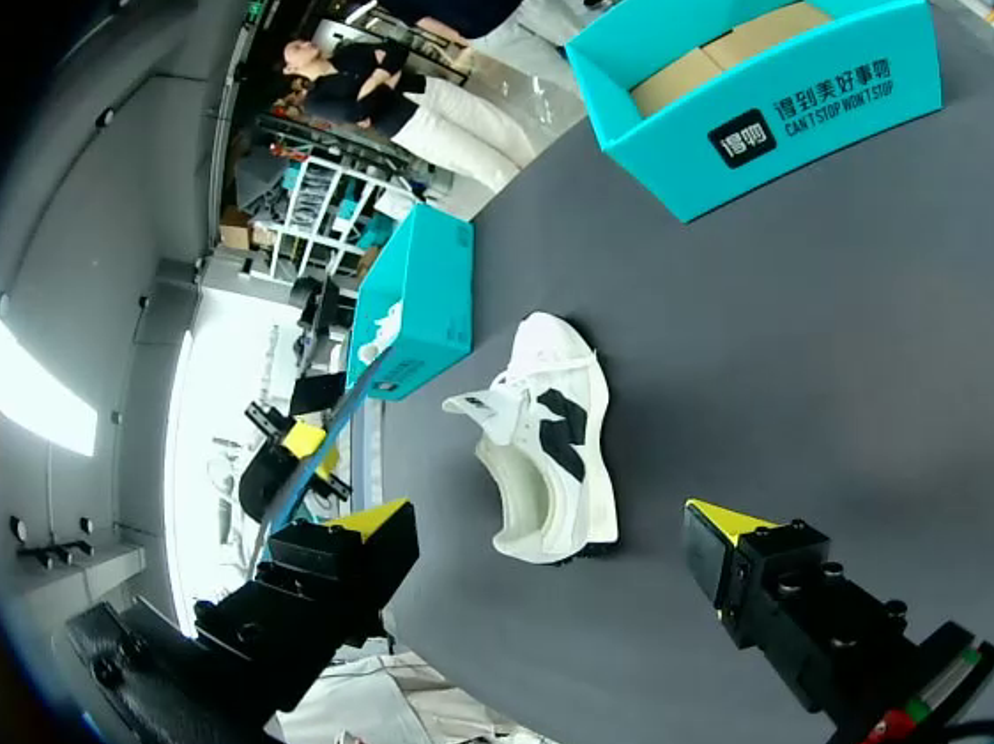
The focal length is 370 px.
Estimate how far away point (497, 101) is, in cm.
291.8
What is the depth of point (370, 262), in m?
3.538
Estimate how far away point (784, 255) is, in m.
0.282
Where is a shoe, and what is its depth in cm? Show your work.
Position in the image: (542, 414)
Edge pixels: (482, 461), (603, 417)
Size in pixels = sqrt((603 - 482)^2 + (461 - 417)^2) = 129 px
Real size: about 13.8 cm
Distance from the camera = focal length * real size / size in pixels = 370 * 13.8 / 129 = 39.6 cm
